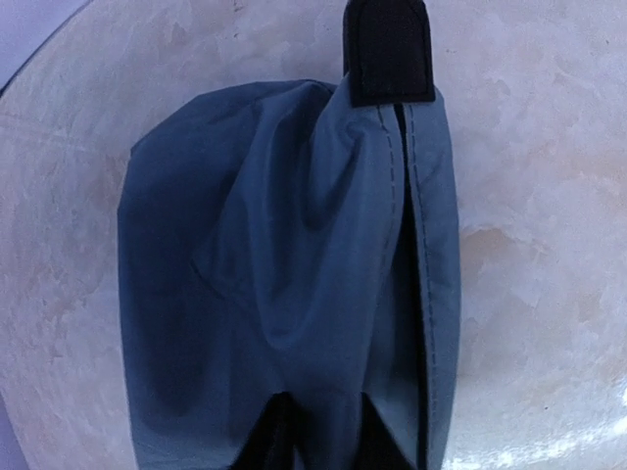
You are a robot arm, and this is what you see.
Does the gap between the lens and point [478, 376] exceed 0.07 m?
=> Yes.
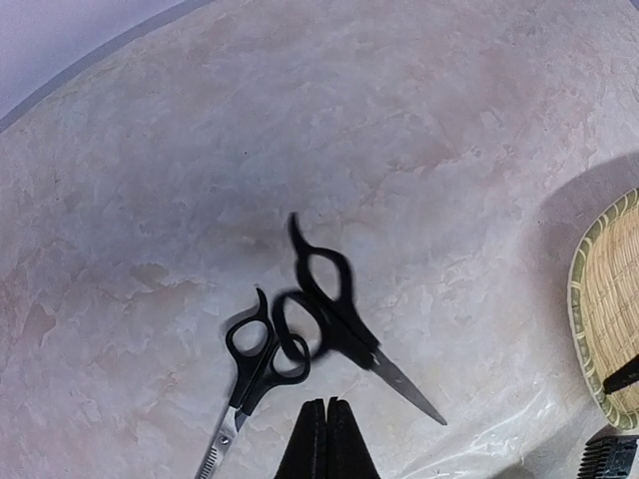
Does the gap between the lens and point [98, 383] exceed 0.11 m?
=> Yes.
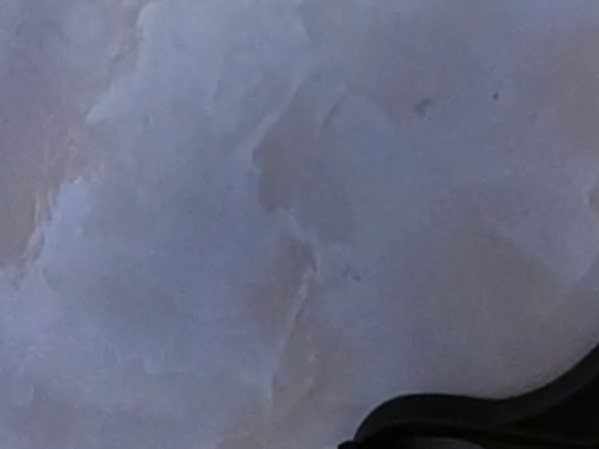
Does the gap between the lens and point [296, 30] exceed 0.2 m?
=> No.
